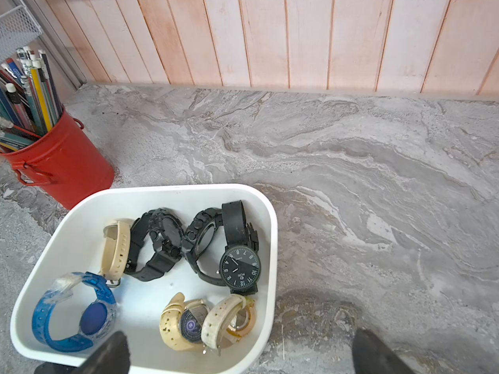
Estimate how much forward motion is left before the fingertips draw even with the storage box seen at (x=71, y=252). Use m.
Looks like 0.178 m.
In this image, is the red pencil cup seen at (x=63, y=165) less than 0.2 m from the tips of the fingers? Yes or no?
no
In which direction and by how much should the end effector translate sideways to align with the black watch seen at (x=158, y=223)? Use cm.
9.5 cm to the left to line up with the black watch seen at (x=158, y=223).
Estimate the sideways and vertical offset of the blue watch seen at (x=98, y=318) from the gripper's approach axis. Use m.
To line the gripper up with the blue watch seen at (x=98, y=318) in its own frame, it should move 0.155 m to the left and 0.144 m down.
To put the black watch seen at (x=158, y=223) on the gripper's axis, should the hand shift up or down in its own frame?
To aim directly at the black watch seen at (x=158, y=223), the end effector must shift, in its own frame, down.
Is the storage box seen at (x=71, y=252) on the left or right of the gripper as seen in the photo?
Left, that's it.
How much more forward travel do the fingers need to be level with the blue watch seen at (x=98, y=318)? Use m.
0.131 m in the pointing direction.
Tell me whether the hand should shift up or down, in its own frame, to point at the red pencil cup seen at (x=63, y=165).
To aim directly at the red pencil cup seen at (x=63, y=165), the end effector must shift, in its own frame, down.
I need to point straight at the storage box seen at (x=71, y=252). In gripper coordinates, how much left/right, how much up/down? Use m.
The alignment correction needed for the storage box seen at (x=71, y=252) in the tool frame is 0.198 m to the left and 0.100 m down.
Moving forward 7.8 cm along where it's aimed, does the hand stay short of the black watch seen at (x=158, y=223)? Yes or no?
yes
